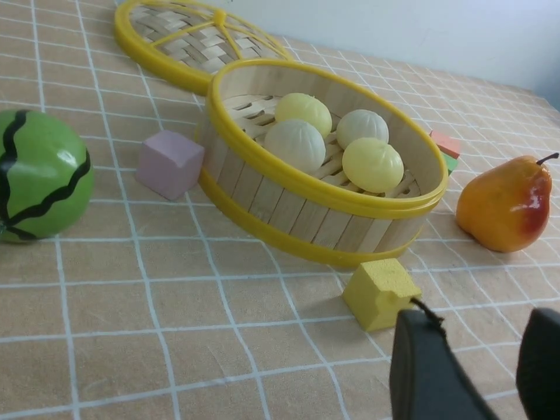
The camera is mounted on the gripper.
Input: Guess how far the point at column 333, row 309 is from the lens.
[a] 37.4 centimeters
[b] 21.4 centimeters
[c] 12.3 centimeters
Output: a
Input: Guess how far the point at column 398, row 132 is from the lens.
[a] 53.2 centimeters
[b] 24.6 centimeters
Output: a
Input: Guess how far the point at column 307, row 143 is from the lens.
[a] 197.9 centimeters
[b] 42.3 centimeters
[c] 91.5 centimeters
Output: b
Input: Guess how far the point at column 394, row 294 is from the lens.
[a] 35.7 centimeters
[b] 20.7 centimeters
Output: a
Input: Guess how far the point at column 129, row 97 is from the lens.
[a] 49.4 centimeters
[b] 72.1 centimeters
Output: a
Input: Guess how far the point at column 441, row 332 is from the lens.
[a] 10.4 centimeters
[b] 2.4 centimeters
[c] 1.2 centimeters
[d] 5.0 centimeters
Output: a
